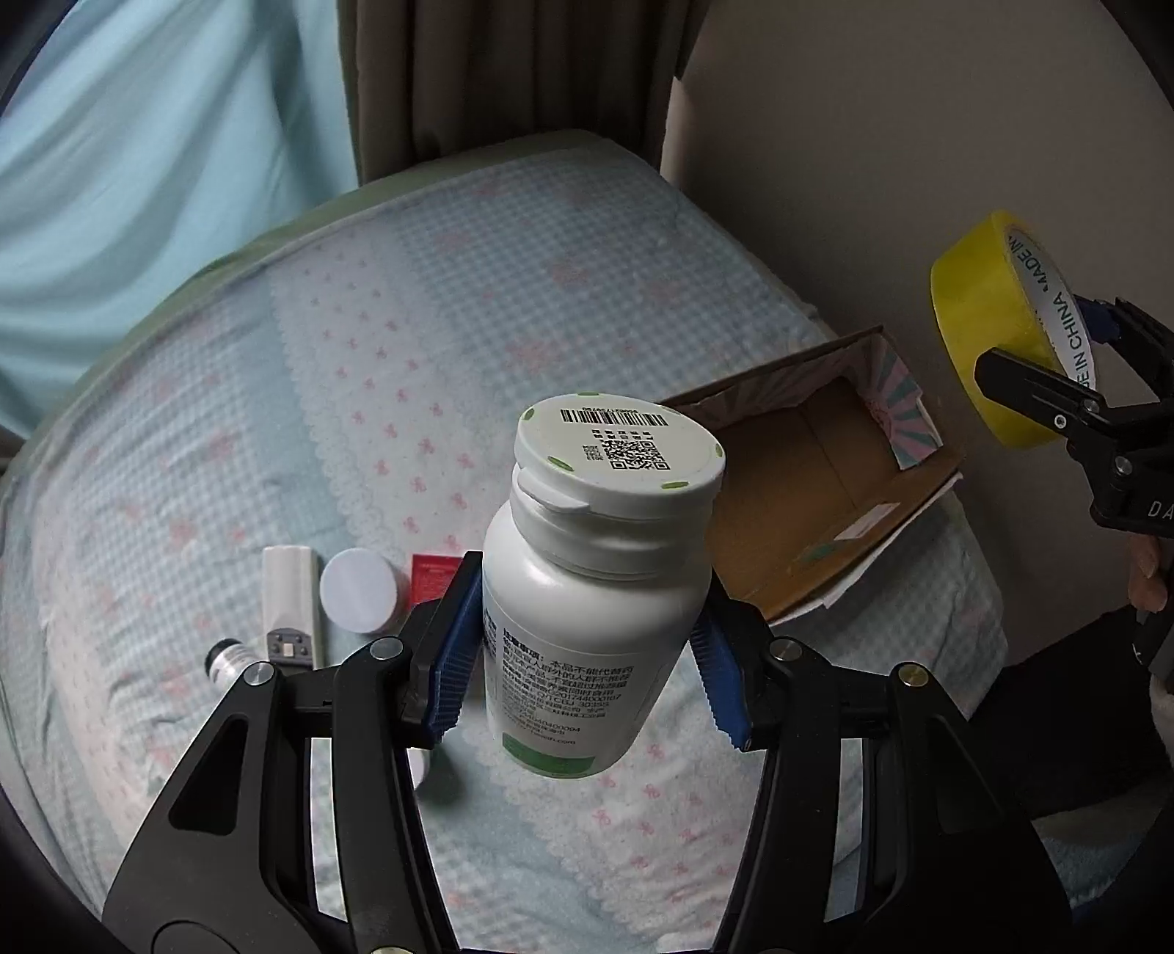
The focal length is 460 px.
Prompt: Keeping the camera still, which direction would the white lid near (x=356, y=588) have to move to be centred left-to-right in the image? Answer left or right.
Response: right

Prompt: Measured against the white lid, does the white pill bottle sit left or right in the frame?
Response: right

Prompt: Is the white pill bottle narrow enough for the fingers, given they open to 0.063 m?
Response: yes

